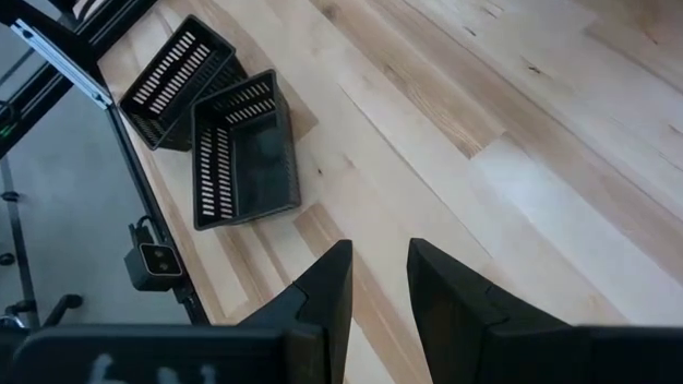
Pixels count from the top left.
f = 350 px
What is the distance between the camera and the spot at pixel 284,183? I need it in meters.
0.402

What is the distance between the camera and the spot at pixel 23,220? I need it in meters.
2.038

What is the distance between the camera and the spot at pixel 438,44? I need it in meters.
0.378

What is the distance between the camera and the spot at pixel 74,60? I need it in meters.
0.580

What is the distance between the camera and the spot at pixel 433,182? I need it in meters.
0.340

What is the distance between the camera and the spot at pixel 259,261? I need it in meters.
0.390

